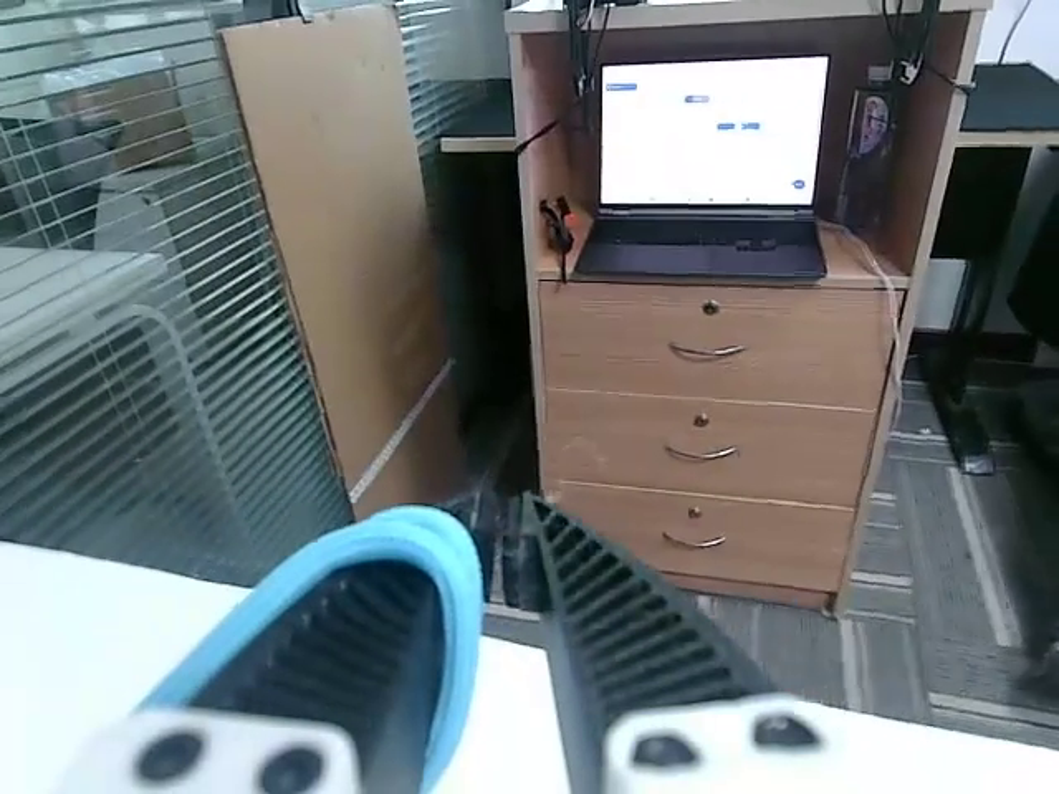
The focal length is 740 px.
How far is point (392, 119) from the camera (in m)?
1.434
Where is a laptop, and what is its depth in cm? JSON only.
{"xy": [707, 141], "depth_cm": 126.3}
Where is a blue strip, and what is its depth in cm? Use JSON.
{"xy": [424, 538], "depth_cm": 11.1}
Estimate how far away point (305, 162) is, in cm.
117.4
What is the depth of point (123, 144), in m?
0.869
